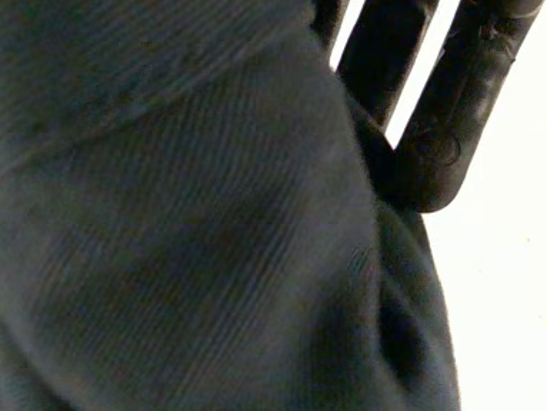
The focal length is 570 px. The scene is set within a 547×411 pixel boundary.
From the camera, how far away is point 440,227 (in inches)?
21.15

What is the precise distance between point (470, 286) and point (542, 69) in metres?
0.28

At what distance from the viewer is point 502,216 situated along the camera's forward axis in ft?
1.79

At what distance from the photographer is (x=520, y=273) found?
1.706ft

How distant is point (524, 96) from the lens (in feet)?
2.01

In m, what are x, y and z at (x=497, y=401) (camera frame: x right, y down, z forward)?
(0.182, 0.160, 0.466)

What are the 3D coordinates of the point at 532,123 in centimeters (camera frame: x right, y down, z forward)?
(27.0, -8.6, 59.7)

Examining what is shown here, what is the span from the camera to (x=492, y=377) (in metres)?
0.47

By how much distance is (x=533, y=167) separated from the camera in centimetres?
57.4

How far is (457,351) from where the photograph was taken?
48.5 cm

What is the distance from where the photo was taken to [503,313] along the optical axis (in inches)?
19.74

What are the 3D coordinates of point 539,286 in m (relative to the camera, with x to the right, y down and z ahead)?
(0.239, 0.072, 0.515)

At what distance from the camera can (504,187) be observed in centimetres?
56.2
